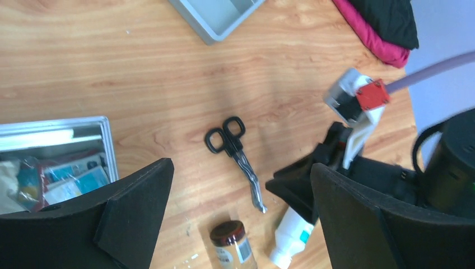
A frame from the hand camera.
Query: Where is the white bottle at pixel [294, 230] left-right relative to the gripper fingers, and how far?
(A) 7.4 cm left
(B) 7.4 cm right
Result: B
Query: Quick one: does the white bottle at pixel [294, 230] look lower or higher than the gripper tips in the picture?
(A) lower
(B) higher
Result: A
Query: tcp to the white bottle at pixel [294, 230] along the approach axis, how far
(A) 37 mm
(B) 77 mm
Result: A
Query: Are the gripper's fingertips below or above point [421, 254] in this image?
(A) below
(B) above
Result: B
